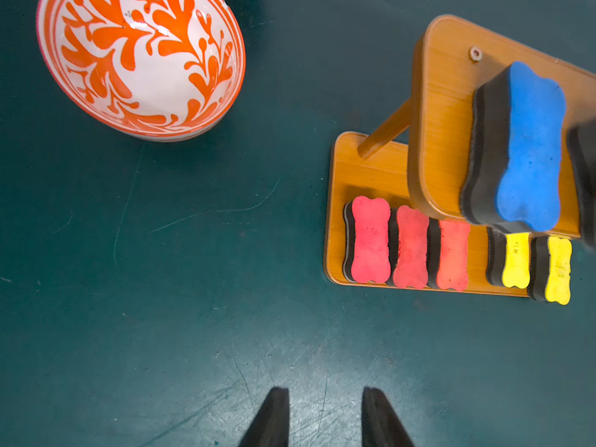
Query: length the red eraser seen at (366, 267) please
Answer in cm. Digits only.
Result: 6.9
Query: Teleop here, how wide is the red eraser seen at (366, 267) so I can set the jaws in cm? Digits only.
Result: 3.6
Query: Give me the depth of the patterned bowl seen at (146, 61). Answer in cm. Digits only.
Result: 21.2
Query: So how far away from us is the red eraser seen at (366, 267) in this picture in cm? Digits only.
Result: 24.3
